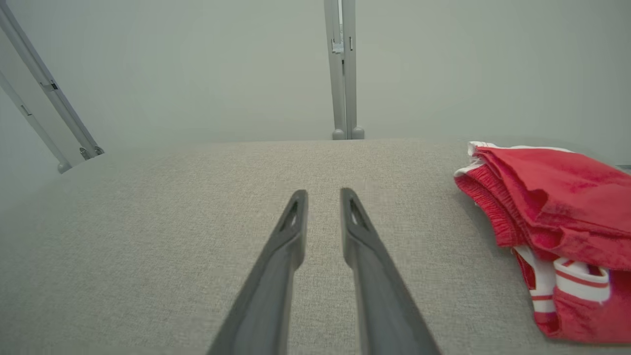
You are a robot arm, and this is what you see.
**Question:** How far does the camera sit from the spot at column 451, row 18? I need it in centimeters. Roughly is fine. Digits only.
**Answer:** 57

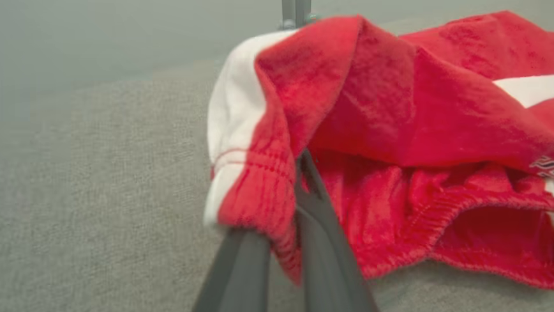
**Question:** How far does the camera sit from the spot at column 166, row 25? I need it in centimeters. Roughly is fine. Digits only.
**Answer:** 53

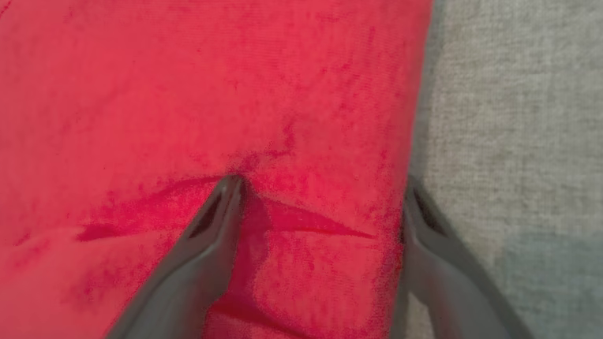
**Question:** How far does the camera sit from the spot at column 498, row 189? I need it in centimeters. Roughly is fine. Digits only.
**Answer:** 9

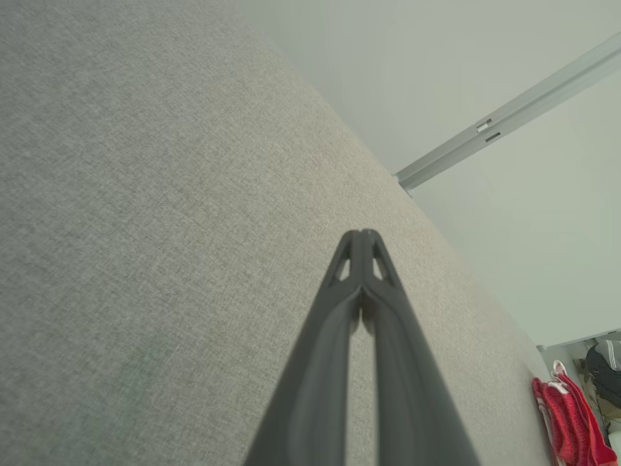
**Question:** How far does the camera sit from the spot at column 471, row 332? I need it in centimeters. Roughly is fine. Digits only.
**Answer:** 38

